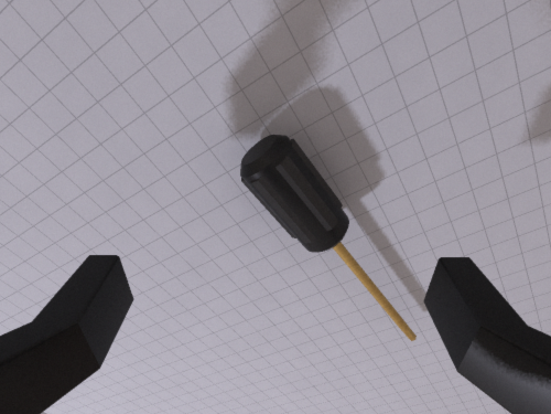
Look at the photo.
camera to point (304,261) distance pls
[A] 9 centimeters
[B] 16 centimeters
B
How far is point (515,271) located from the screwdriver at (304,205)?
[A] 20 centimeters
[B] 12 centimeters
[C] 32 centimeters
[D] 7 centimeters
B
Estimate the extra distance from the camera to point (111,232) compared with the screwdriver at (304,205).
[A] 6 centimeters
[B] 4 centimeters
B
